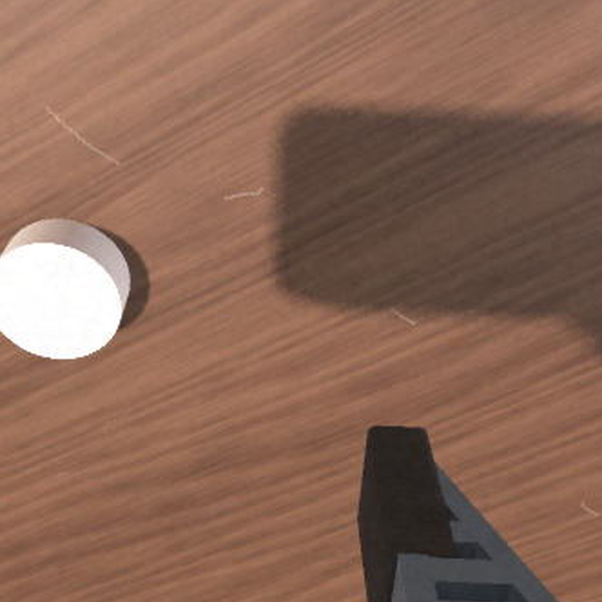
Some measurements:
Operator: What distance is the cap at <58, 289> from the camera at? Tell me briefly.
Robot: The depth is 22.9cm.
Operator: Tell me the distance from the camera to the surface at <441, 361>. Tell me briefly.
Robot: That's 26.1cm.
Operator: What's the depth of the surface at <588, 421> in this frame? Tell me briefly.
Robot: It's roughly 27.3cm from the lens.
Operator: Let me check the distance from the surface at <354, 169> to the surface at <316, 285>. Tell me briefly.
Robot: The distance is about 3.8cm.
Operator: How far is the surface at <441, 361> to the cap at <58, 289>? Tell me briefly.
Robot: Straight line: 11.6cm.
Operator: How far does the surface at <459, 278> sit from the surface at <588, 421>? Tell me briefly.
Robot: Close to 6.9cm.
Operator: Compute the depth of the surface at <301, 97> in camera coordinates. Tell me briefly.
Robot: Around 21.7cm.
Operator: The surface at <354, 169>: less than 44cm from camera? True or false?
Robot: True.
